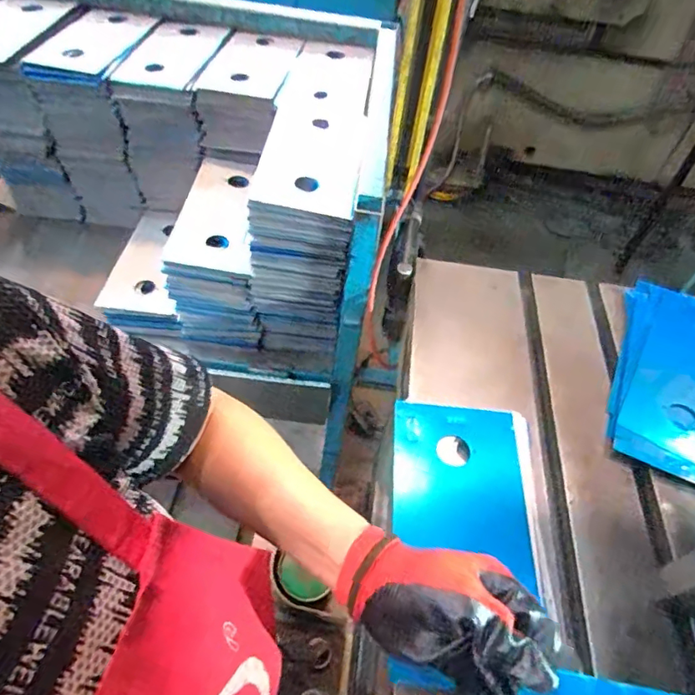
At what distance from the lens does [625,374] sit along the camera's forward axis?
2.249 ft

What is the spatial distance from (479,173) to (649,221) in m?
0.85

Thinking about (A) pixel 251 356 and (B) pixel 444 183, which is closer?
(A) pixel 251 356

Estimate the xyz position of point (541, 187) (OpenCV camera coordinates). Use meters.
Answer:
(0.974, -0.803, 2.485)

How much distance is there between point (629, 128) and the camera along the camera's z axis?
2199mm

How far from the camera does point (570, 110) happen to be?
2.24m

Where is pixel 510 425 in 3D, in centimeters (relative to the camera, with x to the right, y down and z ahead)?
(19.5, 9.3, 59.2)

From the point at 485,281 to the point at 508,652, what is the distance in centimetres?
56.7

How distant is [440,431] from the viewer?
0.59 metres

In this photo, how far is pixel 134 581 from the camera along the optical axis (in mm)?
231

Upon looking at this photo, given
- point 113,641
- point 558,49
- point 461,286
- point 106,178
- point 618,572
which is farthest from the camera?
point 558,49

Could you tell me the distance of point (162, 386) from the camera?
1.094 feet

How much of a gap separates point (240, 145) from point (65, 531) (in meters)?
0.87

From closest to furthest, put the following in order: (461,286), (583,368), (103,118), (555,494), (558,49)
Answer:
(555,494), (583,368), (461,286), (103,118), (558,49)

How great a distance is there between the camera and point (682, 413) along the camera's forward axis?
63.7cm

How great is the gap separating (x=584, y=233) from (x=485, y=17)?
1.13m

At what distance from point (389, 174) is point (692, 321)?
50.1cm

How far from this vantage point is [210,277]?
82.9cm

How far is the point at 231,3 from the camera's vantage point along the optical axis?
100.7 cm

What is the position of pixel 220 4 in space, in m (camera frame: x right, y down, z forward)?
(-0.256, -0.693, 1.001)

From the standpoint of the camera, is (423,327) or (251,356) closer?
(423,327)

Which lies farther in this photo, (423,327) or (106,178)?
(106,178)

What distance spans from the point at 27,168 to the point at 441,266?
895mm
